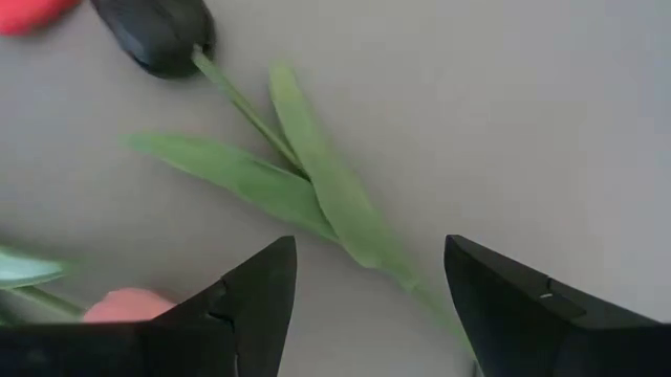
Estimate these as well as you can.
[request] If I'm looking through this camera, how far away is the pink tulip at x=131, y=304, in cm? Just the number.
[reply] 10.9
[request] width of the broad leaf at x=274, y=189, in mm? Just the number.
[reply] 15
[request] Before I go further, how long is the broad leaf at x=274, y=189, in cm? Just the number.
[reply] 7.1
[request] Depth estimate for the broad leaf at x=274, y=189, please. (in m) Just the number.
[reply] 0.121
